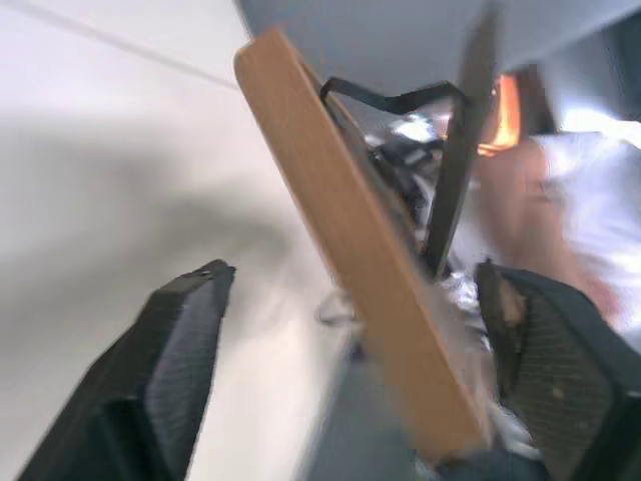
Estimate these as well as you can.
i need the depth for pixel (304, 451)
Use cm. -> Looks like 32.4 cm.
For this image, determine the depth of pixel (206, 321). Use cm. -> 8.3 cm.
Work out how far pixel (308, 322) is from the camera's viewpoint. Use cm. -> The depth is 41.7 cm.
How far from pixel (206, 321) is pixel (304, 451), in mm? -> Roughly 287 mm.
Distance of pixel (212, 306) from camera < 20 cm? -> Yes.
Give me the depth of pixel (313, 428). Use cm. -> Around 34.9 cm.
